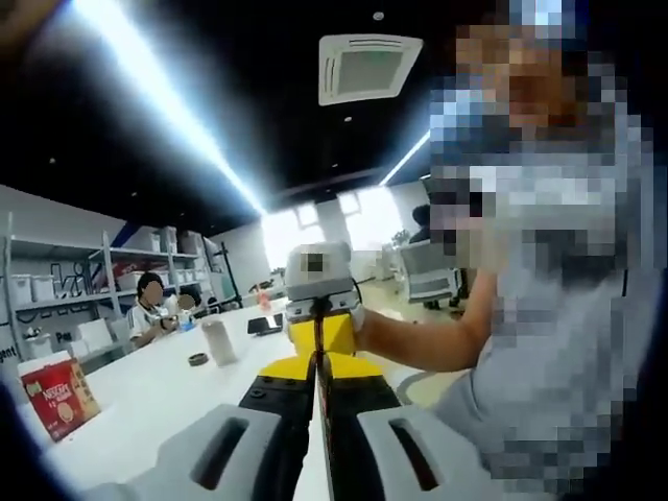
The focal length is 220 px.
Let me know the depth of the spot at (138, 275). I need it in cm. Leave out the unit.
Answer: 219.4
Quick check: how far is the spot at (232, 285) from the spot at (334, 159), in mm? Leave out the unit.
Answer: 2489
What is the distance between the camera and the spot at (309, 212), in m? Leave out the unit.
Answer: 4.802
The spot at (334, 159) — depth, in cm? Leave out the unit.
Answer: 337.4
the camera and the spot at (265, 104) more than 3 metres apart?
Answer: no
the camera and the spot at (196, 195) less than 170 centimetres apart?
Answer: no
